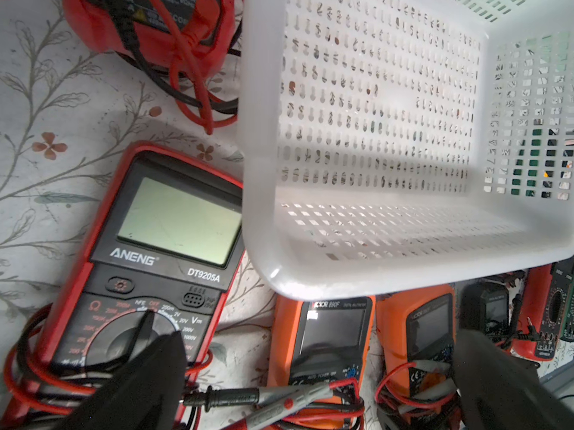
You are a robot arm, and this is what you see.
As the camera sees it, on which side, right or left, is the orange multimeter at pixel (320,341) free to be touched without a sideways swipe also catching the red multimeter at pixel (150,278)?
right

If the arm on the image's right takes whichever of the two is further right, which does it take, the red multimeter at pixel (150,278) or the orange multimeter at pixel (320,341)?
the orange multimeter

